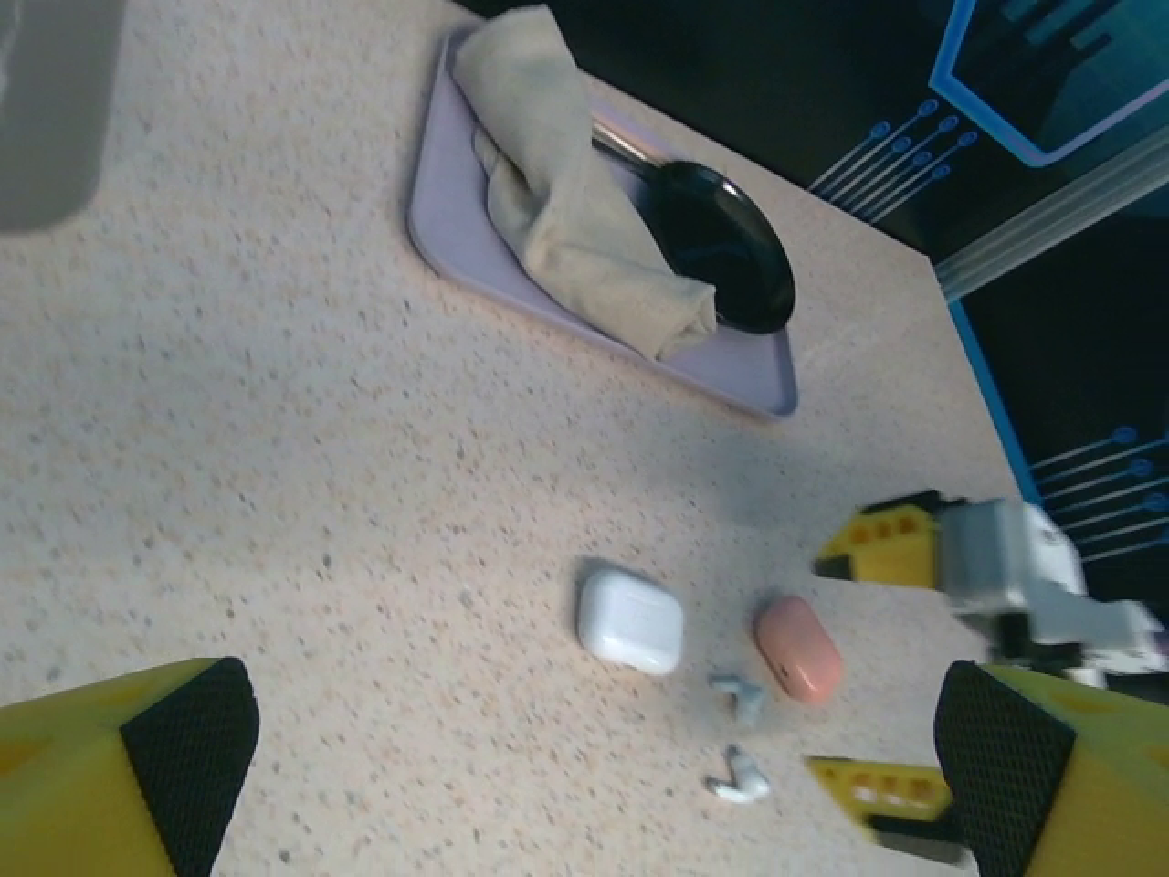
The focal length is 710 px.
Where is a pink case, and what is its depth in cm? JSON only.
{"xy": [797, 647], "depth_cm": 40.3}
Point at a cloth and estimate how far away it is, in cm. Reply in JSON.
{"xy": [578, 236], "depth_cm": 43.3}
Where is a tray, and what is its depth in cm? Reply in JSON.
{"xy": [744, 369], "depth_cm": 51.5}
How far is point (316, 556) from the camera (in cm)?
28.9
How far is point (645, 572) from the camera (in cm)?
38.8
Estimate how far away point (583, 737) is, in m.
0.326
